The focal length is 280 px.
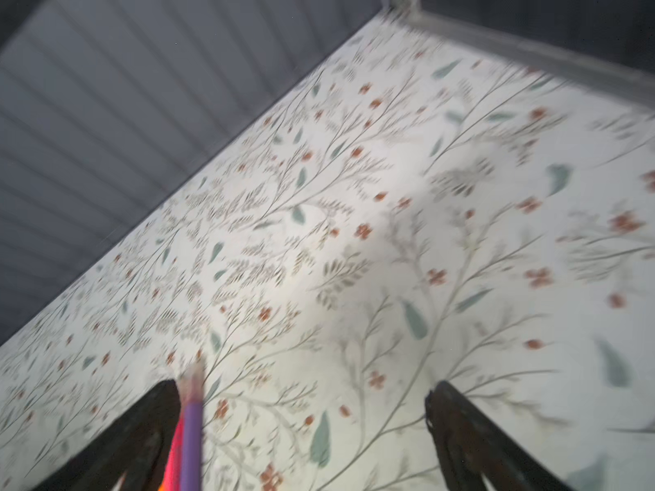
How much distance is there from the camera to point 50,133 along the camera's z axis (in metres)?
0.397

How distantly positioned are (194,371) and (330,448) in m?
0.167

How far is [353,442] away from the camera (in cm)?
20.0

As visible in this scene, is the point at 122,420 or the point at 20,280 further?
the point at 20,280

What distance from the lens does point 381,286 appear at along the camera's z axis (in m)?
0.241

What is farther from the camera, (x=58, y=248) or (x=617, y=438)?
(x=58, y=248)

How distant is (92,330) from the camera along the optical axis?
41.5 centimetres

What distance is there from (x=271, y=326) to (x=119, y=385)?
0.234m

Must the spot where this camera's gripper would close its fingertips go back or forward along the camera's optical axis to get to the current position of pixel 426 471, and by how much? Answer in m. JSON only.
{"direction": "forward", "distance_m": 0.082}

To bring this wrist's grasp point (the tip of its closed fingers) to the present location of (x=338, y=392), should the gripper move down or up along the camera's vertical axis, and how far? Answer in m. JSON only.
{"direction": "down", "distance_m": 0.059}

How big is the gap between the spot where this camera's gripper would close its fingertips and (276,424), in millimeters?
164

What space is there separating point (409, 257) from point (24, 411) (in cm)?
62.3

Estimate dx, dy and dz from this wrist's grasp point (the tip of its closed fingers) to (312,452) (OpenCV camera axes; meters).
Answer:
(-0.002, 0.095, 0.112)

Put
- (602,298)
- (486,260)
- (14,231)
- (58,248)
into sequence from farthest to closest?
1. (58,248)
2. (14,231)
3. (486,260)
4. (602,298)

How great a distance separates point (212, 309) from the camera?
318mm

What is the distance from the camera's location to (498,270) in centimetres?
20.9

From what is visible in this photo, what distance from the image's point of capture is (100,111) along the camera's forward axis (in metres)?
0.407

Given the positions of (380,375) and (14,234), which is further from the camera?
(14,234)

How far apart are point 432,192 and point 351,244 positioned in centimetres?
8.6

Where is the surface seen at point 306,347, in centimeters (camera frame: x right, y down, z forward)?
(-2.1, 8.5, 24.6)

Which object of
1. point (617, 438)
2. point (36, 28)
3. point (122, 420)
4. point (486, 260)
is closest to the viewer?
point (122, 420)

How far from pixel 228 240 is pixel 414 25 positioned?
37.4 cm

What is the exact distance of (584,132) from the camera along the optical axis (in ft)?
0.737

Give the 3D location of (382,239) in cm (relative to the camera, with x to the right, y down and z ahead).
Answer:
(4.9, -0.6, 26.1)

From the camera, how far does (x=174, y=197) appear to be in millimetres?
489

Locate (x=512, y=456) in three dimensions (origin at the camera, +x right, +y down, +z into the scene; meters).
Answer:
(0.040, 0.044, 0.065)

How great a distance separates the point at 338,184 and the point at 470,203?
0.135m
